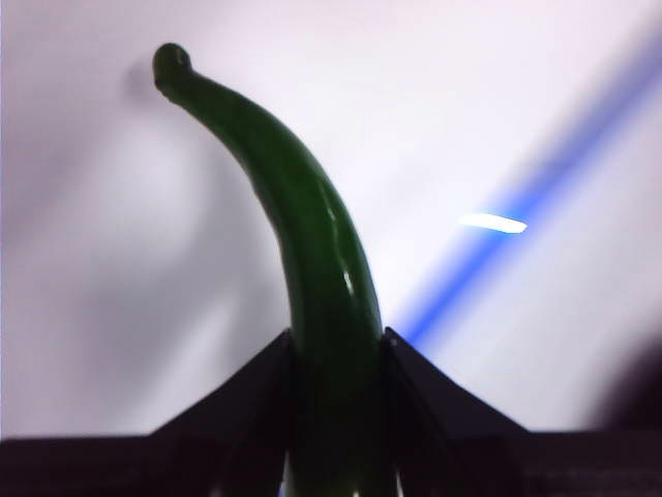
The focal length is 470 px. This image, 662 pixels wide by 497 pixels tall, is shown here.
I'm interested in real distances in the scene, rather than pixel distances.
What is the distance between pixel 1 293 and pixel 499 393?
23.2 centimetres

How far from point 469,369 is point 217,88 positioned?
18.4cm

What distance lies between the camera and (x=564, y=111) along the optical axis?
9.09 inches

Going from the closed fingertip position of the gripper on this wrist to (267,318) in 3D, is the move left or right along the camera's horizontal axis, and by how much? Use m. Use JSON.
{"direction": "left", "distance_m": 0.031}

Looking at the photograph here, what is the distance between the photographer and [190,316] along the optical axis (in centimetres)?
19.6

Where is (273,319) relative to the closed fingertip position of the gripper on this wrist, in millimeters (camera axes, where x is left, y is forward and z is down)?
(29, 75, 4)

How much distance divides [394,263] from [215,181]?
0.088m

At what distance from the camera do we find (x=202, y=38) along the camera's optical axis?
17.5 centimetres

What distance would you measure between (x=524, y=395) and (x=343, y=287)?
192mm

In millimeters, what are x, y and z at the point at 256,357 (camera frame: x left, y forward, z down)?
(19, 110, 25)

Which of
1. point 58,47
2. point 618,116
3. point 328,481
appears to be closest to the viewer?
point 328,481

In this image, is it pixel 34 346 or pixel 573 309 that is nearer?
pixel 34 346

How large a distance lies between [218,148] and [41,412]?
0.125 m

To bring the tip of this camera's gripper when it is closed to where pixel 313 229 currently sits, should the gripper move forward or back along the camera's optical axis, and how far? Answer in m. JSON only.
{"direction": "back", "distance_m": 0.021}

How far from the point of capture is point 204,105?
13.2 centimetres

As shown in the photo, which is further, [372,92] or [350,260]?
[372,92]

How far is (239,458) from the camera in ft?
0.256

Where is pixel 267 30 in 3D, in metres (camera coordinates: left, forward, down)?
(0.027, 0.181, -0.084)

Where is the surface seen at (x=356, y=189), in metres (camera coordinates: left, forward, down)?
(-0.008, 0.205, -0.026)

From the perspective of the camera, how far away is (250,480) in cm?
8.6

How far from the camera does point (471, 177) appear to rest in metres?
0.222

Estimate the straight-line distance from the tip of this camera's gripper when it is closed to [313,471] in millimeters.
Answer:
38

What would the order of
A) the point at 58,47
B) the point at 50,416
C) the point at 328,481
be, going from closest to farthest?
the point at 328,481
the point at 58,47
the point at 50,416

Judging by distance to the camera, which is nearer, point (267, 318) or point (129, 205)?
point (129, 205)

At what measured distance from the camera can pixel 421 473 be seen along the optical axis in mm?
90

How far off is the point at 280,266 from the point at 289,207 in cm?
9.5

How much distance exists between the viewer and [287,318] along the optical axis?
8.26 inches
